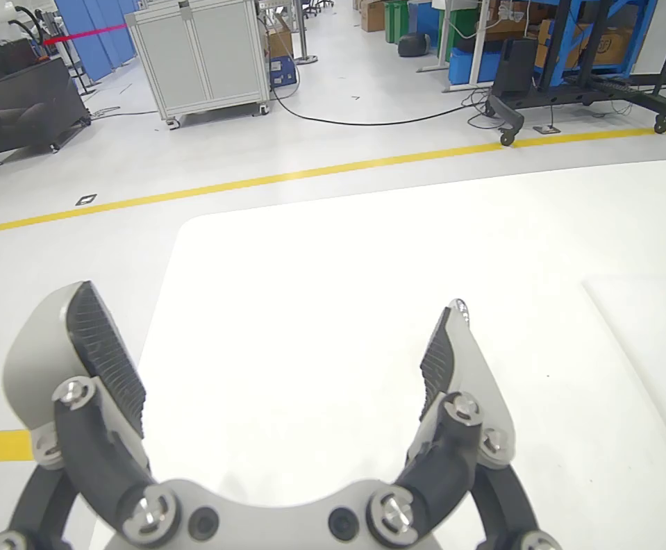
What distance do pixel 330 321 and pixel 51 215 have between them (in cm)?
232.5

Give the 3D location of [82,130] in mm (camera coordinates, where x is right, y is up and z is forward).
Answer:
(-2464, 1454, 2969)

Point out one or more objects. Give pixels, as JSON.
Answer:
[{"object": "sheet", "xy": [661, 380]}]

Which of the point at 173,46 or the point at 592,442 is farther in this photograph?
the point at 173,46

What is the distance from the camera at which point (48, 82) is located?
252.4 cm

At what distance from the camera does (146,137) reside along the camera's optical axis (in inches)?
103.26

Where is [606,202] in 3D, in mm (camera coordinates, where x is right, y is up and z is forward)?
(309, 82, 411)

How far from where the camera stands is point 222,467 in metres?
0.215

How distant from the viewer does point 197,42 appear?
94.02 inches

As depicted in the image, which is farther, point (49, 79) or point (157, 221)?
point (49, 79)

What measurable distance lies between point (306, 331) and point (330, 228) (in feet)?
0.491

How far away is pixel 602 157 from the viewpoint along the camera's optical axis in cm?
182.9

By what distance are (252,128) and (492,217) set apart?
98.13 inches

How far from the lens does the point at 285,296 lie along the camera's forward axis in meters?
0.329

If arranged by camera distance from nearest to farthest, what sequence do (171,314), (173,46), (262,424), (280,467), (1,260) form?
(280,467)
(262,424)
(171,314)
(1,260)
(173,46)

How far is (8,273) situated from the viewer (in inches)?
55.72

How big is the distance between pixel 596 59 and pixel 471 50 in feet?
2.740

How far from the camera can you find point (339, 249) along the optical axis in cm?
37.5
